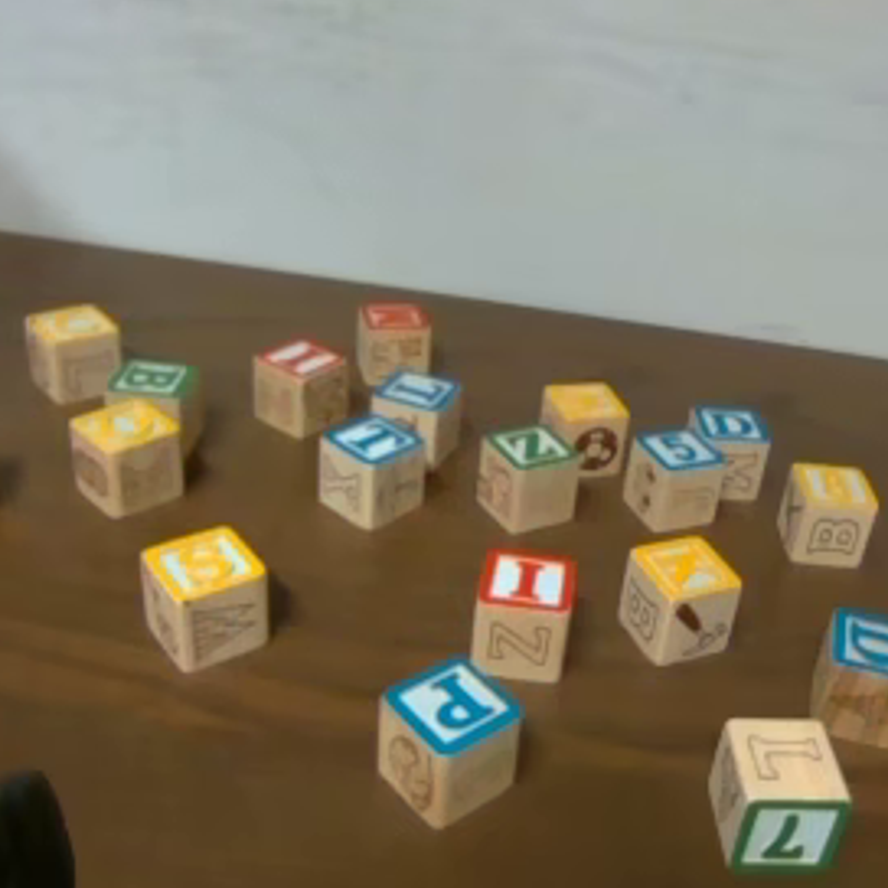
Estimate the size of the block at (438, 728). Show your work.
Actual size ≈ 4.3 cm
Endpoints: (395, 685), (501, 791)
Size in pixels = √((501 − 395)² + (791 − 685)²) = 150 px
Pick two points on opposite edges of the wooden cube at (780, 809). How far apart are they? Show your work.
Actual size ≈ 4.2 cm
Endpoints: (780, 719), (780, 873)
Size in pixels = 873 − 719 = 154 px
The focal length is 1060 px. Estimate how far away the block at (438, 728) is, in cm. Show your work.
Distance from the camera = focal length × actual size / size in pixels = 1060 × 4.3 / 150 = 30.4 cm
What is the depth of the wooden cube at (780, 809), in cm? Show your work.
Distance from the camera = focal length × actual size / size in pixels = 1060 × 4.2 / 154 = 28.9 cm
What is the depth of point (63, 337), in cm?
44.6
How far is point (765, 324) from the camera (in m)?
0.621
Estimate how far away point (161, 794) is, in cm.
29.3
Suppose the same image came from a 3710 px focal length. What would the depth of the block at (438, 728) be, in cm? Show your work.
Distance from the camera = focal length × actual size / size in pixels = 3710 × 4.3 / 150 = 106.4 cm
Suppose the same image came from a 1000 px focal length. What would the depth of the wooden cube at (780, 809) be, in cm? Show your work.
Distance from the camera = focal length × actual size / size in pixels = 1000 × 4.2 / 154 = 27.3 cm
